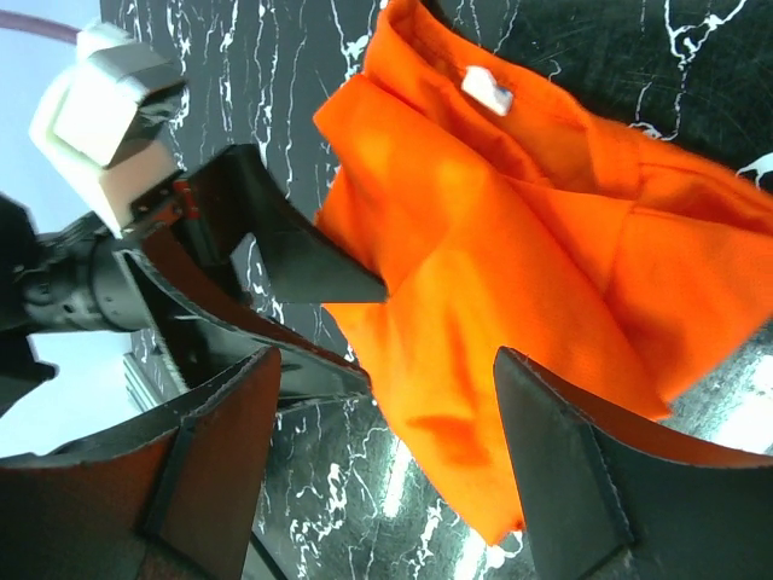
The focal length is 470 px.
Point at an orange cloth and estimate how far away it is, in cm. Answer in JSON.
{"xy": [548, 232], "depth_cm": 19.4}
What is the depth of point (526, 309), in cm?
18.9
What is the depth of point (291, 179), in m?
0.36
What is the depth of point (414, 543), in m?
0.34
